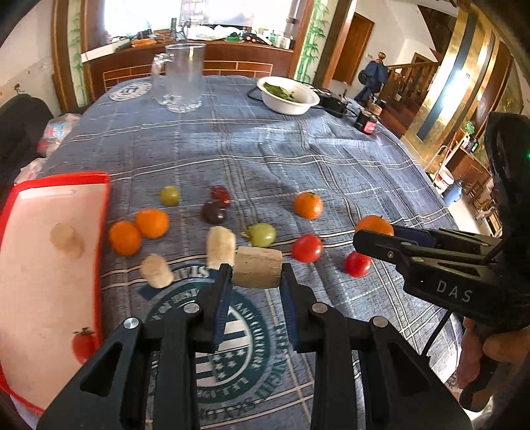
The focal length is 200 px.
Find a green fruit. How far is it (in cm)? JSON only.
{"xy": [262, 235], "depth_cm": 21.1}
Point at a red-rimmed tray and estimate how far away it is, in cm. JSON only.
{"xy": [99, 232], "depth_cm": 16.5}
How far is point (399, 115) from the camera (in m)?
2.264
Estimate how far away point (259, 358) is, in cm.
15.3
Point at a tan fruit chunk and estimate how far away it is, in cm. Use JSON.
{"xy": [257, 271], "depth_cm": 10.9}
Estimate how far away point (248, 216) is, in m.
0.243
